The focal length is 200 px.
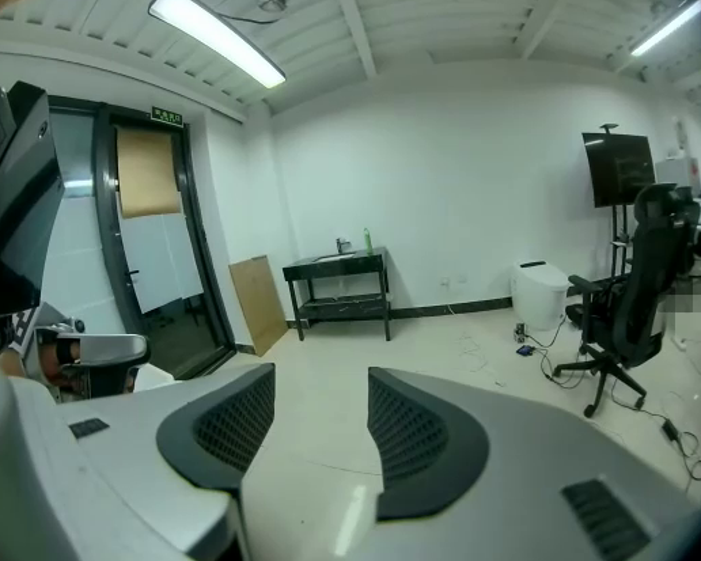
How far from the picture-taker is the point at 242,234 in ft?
6.223

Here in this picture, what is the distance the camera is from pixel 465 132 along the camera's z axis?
161.5 centimetres

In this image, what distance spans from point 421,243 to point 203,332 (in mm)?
2383

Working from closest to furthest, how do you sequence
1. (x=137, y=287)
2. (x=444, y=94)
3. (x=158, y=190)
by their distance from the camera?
(x=137, y=287)
(x=158, y=190)
(x=444, y=94)

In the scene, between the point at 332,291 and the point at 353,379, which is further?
the point at 332,291

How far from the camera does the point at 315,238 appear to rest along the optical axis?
90.15 inches

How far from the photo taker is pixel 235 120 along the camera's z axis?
1774mm

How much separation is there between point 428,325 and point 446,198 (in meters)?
1.266

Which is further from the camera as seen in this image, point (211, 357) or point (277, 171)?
point (277, 171)

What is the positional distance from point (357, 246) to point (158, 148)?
2257mm

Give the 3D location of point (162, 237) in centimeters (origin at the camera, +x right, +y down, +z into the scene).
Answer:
(-161.6, -36.0, 132.2)

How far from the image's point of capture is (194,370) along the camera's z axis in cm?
154.3

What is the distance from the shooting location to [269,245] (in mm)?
2218

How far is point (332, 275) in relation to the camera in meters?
1.832

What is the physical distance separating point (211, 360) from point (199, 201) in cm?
162.6

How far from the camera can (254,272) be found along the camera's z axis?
200.2cm

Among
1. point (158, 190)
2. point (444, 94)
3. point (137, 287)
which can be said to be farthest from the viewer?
point (444, 94)

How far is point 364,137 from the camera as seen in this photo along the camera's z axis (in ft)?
6.064

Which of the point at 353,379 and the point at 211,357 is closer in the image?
the point at 353,379

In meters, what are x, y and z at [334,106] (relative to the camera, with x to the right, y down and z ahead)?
(-0.121, -1.881, 1.795)

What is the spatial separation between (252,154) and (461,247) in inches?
98.58

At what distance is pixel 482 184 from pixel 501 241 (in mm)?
590

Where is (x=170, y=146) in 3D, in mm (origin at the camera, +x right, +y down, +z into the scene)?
(-1721, -1307, 1302)
